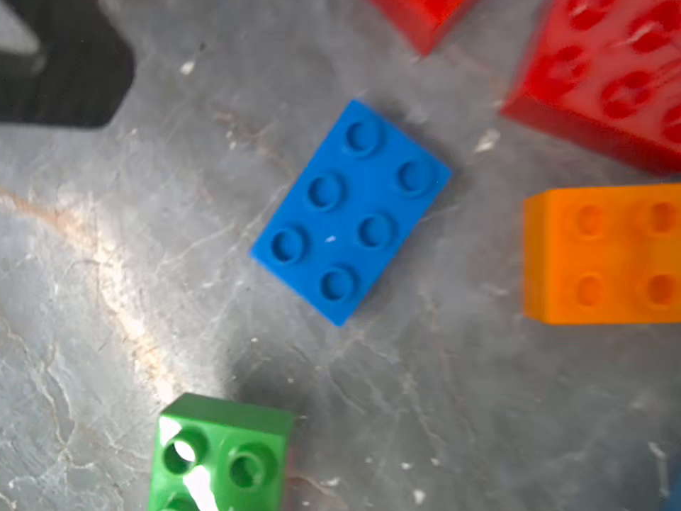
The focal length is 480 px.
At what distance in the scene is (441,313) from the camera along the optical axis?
14.6cm

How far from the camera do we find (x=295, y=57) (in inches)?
5.82

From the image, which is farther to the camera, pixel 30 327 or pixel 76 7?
pixel 30 327

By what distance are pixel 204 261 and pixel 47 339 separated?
0.193 ft

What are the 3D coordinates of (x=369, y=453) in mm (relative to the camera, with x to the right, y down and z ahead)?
(8, 58, 145)

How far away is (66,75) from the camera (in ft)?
0.252

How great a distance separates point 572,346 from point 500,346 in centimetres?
2.0

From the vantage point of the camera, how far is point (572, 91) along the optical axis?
127 millimetres

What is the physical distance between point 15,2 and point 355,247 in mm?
85

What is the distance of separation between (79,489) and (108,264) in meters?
0.071

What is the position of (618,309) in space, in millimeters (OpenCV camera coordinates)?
(69, 13, 126)

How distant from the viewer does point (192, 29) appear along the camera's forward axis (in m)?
0.148

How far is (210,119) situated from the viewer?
14.8 cm

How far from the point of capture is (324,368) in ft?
0.479

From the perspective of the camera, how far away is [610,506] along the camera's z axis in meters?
0.144

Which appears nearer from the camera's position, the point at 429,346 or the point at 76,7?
the point at 76,7

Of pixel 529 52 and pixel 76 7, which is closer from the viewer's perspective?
pixel 76 7

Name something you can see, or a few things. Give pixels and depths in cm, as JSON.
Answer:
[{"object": "blue six-stud brick", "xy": [351, 210], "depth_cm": 12.8}, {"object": "long green eight-stud plastic brick", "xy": [245, 505], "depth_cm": 10.8}]
